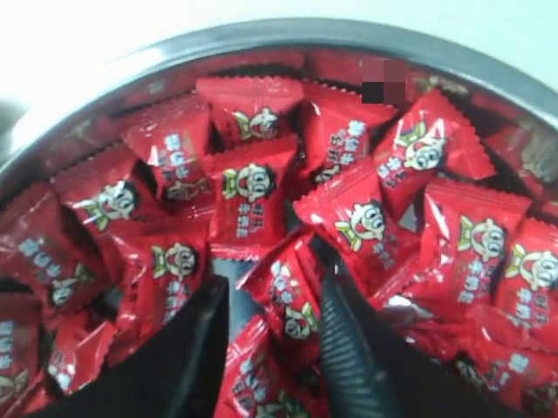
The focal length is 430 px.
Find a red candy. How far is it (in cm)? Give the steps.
Location: (250, 106)
Opposite edges: (249, 77), (249, 138)
Span in pixels = 138 - 77 = 61 px
True span ≈ 1.8 cm
Depth = focal length × true span / span in pixels = 430 × 1.8 / 61 = 12.7 cm
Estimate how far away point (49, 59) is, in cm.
16.2
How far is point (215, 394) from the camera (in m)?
0.10
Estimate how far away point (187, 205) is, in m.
0.14
